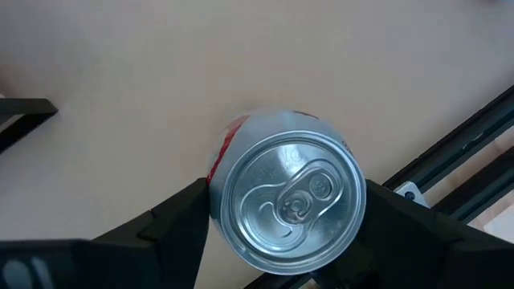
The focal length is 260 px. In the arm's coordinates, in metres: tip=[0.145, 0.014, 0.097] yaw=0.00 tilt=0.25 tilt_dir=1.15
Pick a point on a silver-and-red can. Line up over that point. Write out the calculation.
Silver-and-red can: pixel (286, 200)
Going straight down, the gripper lands at: (284, 190)
Offset right in the image ~ -0.002 m
Offset up in the image ~ 0.002 m
Image right, in the arm's axes = (cos(yaw), sin(yaw)) = (cos(0.00), sin(0.00)) = (1.000, 0.000)
Image up, in the arm's axes = (-sin(yaw), cos(yaw)) = (0.000, 1.000)
Move = offset right * image right + offset up * image up = -0.002 * (1.000, 0.000) + 0.002 * (0.000, 1.000) = (-0.002, 0.002) m
Target = tip + move = (0.145, 0.014) + (-0.002, 0.002) = (0.143, 0.016) m
Length of the move = sqrt((-0.002)**2 + 0.002**2) = 0.003 m
Already lined up (within 0.02 m)? 0.003 < 0.02, so yes
